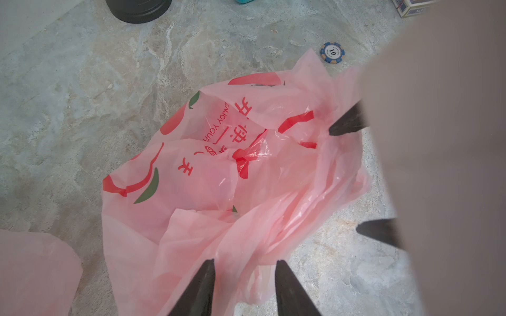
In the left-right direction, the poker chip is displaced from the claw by 0.14 metres right.
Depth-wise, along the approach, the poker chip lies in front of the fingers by 0.28 metres.
